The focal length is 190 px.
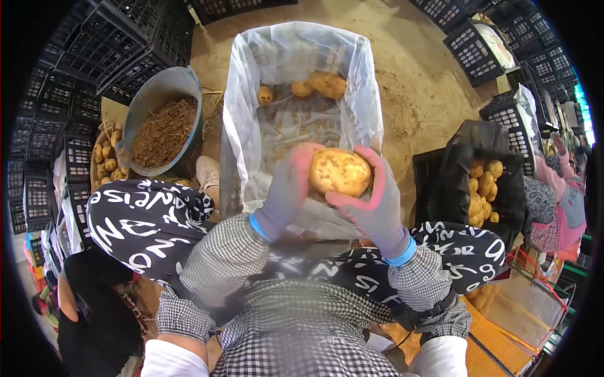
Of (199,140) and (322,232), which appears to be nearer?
(322,232)

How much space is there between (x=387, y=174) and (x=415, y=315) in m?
0.264

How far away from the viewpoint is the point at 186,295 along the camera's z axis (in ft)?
0.745

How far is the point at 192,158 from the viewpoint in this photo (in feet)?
2.133

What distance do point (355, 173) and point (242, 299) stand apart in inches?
12.23

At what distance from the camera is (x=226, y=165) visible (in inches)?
15.00

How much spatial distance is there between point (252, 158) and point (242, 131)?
0.130 m

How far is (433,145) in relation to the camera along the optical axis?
0.698 m

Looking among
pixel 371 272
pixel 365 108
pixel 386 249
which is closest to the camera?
pixel 386 249

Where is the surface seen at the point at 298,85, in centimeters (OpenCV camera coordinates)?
(-2.3, -35.9, 58.3)

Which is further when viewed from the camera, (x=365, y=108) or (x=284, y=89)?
(x=284, y=89)

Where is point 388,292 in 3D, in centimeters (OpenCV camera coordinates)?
(16.6, 20.2, 32.8)

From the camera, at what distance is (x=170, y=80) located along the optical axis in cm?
54.1

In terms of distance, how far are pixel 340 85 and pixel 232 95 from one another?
36.5cm

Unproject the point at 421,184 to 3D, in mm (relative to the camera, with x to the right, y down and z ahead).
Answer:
(445, -30, 650)

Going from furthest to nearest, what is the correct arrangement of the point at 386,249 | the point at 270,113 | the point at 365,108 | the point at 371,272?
the point at 270,113 > the point at 365,108 > the point at 371,272 > the point at 386,249

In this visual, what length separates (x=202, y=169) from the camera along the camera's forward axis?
23.40 inches

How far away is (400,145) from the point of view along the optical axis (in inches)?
27.23

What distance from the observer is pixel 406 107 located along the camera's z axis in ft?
2.300

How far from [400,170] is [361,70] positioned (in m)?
0.434

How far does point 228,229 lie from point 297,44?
18.61 inches

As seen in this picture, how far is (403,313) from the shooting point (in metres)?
0.270
